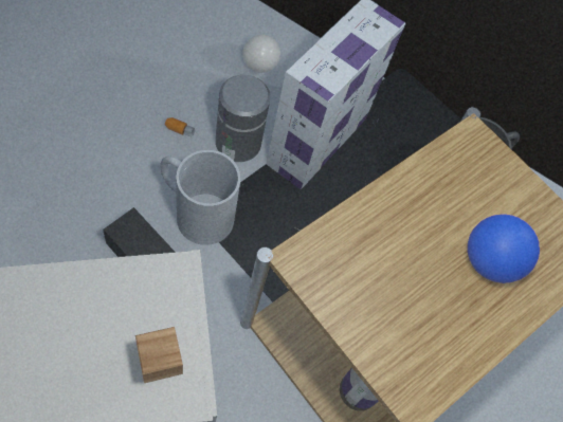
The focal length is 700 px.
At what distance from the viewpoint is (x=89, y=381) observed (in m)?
0.62

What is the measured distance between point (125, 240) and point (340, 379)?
31.2cm

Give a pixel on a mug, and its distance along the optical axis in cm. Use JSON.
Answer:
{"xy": [204, 186], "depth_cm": 93.3}

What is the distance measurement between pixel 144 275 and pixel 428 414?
29.1 cm

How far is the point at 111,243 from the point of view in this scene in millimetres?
879

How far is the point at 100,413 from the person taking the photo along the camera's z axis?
2.006 feet

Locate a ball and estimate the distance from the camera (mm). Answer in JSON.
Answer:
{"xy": [261, 53], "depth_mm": 1017}

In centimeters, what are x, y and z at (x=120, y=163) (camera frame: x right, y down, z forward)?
(-22.3, -6.6, 96.3)

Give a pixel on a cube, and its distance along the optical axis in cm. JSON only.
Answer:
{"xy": [159, 354], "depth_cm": 60.6}

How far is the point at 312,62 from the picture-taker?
81.3 centimetres

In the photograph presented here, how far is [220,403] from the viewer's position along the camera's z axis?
836 millimetres

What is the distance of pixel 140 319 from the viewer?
65.3cm

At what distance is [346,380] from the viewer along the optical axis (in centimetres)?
81.3

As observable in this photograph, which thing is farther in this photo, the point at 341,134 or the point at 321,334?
the point at 341,134

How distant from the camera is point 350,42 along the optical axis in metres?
0.83

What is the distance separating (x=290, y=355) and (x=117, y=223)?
0.27m

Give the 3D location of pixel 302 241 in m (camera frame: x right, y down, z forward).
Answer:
(0.020, 0.030, 0.701)

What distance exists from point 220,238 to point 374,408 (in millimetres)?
285
